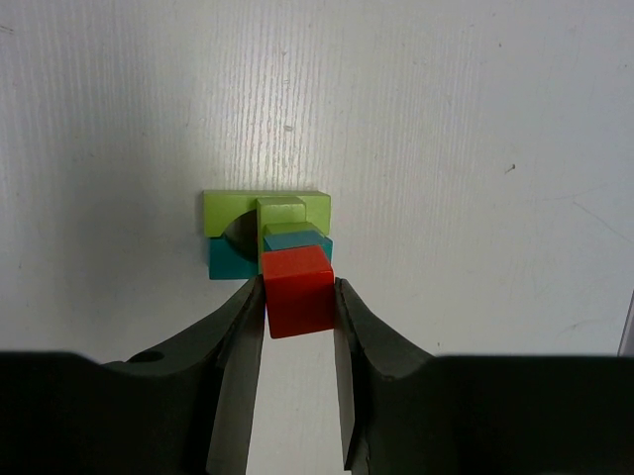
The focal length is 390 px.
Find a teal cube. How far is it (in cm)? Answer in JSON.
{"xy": [282, 241], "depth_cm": 17.1}
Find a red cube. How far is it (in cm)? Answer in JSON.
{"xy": [298, 272], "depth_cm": 13.9}
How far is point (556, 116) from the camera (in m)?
0.299
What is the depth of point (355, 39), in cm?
24.3
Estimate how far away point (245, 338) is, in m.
0.099
